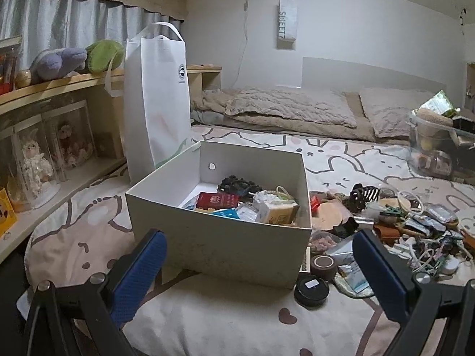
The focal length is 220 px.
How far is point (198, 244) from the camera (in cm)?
28.1
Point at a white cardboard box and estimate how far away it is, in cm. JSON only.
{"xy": [220, 241], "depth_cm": 27.2}
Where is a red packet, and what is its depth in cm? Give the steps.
Location: (219, 200)
Opposite edges: (196, 201), (238, 202)
Apparent size = sqrt((238 - 196)^2 + (202 - 201)^2) = 42 px
True size: about 9.0 cm
Depth = focal length * true size / apparent size = 220 * 9.0 / 42 = 47.1 cm
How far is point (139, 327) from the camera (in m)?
0.197
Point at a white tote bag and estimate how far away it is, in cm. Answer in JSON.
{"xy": [155, 100], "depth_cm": 48.9}
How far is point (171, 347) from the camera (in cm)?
18.6
